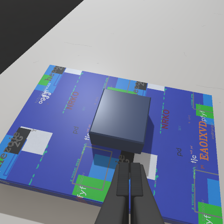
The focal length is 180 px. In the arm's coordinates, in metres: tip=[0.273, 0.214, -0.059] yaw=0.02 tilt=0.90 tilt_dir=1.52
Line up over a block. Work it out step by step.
Block: pixel (121, 121)
Where the gripper would land if lowered vertically: (125, 187)
Error right in the picture ≈ -0.006 m
Error up in the picture ≈ 0.048 m
Picture right, in the arm's axes = (cos(yaw), sin(yaw)) = (cos(0.02), sin(0.02)) = (1.000, 0.020)
Picture up, in the arm's axes = (-sin(yaw), cos(yaw)) = (-0.020, 1.000)
Move = error right × picture right + error up × picture up = -0.006 × (1.000, 0.020) + 0.048 × (-0.020, 1.000) = (-0.007, 0.048) m
New position = tip + move = (0.273, 0.214) + (-0.007, 0.048) = (0.266, 0.262) m
Distance to move = √((-0.007)² + 0.048²) = 0.049 m
Lined up already (within 0.02 m)? 0.049 ≥ 0.02, so no
